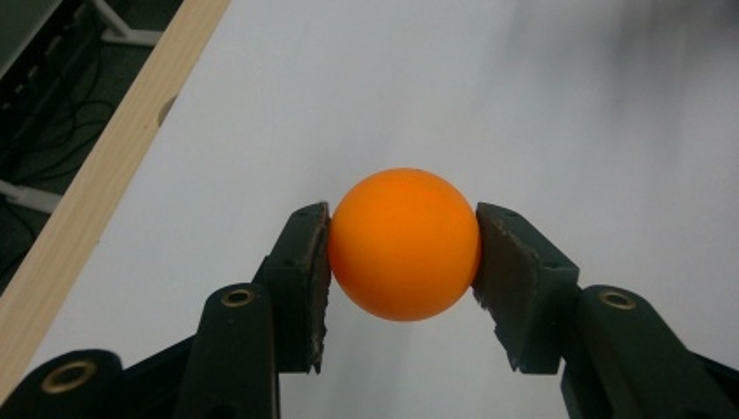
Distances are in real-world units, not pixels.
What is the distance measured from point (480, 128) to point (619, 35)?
0.134m

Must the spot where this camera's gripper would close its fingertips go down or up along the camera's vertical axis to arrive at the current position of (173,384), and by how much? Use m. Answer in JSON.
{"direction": "down", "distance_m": 0.023}

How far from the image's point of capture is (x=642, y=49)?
285 mm

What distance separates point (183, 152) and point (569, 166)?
1.050 ft

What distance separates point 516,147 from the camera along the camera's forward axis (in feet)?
0.907

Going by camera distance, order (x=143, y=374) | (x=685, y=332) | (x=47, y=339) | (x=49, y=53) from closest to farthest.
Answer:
1. (x=143, y=374)
2. (x=685, y=332)
3. (x=47, y=339)
4. (x=49, y=53)

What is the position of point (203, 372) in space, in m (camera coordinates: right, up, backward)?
(-0.023, -0.022, -0.051)

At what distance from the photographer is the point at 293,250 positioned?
0.073m

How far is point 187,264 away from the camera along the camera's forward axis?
29.8cm

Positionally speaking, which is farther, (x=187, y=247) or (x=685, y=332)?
(x=187, y=247)

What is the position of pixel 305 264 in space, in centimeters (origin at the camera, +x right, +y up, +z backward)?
(-1.1, -1.0, -6.8)

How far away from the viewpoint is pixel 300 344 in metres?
0.071

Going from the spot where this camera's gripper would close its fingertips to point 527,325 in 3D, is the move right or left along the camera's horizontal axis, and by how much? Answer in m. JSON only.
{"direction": "right", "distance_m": 0.019}

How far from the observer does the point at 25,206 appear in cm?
132.3

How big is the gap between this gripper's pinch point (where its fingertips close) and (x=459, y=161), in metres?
0.183

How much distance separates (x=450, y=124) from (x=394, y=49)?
0.316 ft

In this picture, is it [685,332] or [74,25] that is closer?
[685,332]

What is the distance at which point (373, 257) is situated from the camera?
78 mm

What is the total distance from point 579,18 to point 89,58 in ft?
6.436

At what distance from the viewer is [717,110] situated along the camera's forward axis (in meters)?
0.255

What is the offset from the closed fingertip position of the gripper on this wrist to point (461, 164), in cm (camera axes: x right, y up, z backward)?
(5.8, 4.1, -16.7)

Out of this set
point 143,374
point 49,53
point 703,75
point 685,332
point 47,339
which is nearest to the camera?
point 143,374

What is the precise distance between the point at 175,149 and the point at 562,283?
1.186ft

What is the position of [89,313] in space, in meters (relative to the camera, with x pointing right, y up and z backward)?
(-0.223, -0.083, -0.299)

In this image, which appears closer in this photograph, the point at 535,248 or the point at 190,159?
the point at 535,248

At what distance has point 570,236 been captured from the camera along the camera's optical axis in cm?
24.4

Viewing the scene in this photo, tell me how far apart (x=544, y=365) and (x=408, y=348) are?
0.180 metres
